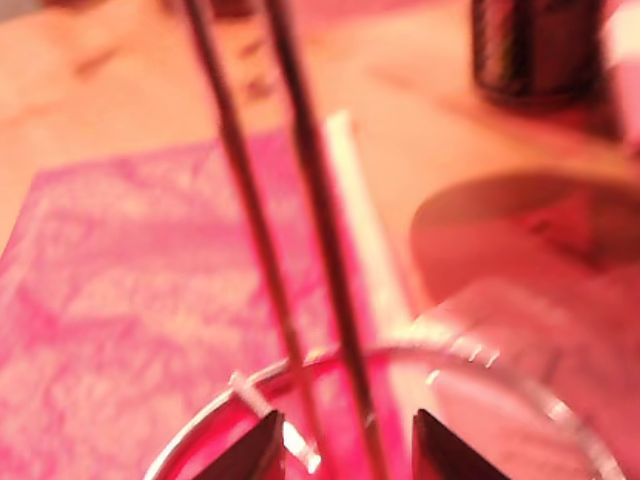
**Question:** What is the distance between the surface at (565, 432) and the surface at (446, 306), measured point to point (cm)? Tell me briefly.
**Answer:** A string stretched from the surface at (565, 432) to the surface at (446, 306) would measure 6.7 cm.

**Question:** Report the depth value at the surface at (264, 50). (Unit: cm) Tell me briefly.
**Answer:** The surface at (264, 50) sits 51.9 cm from the camera.

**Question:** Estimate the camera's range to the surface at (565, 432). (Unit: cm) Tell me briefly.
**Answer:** The z-distance from the camera to the surface at (565, 432) is 19.8 cm.

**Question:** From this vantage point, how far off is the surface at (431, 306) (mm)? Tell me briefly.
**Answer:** The camera sees the surface at (431, 306) at a depth of 253 mm.

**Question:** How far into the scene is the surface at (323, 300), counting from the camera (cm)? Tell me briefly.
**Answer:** The distance between the lens and the surface at (323, 300) is 26.6 cm.

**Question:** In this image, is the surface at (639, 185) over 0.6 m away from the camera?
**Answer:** nope

